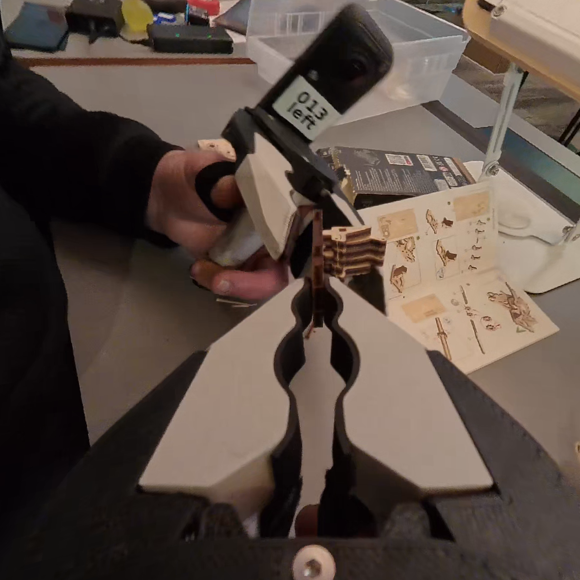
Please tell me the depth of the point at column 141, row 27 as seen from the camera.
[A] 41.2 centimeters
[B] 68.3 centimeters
[B]
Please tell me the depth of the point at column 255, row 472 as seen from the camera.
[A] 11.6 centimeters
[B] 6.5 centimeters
[B]
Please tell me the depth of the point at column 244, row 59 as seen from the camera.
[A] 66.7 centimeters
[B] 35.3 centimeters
[A]
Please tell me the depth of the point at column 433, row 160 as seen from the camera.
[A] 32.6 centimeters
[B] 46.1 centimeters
[B]
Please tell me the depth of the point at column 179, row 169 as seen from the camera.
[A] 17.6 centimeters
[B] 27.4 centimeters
[B]
